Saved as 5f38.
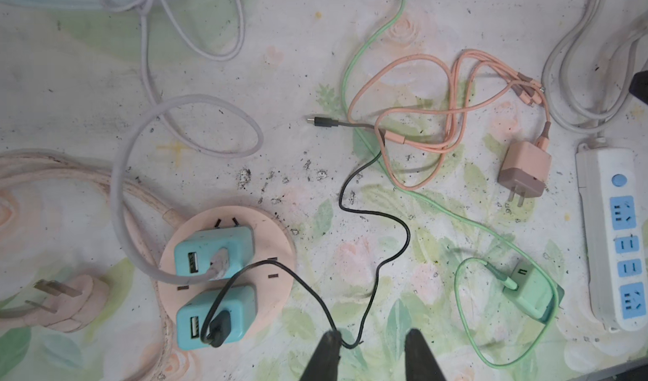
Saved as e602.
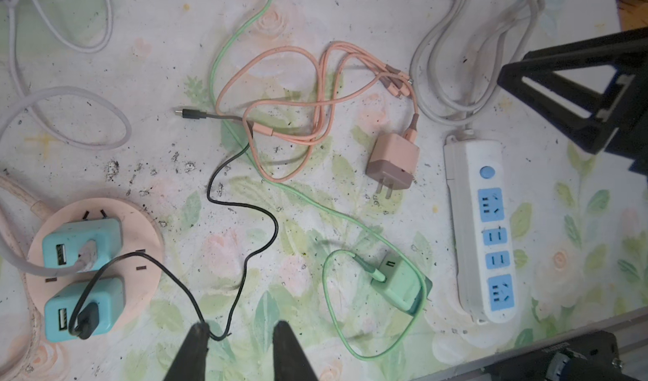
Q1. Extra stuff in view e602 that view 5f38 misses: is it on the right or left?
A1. right

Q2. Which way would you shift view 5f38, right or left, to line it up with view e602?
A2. left

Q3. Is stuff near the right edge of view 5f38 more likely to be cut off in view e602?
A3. no

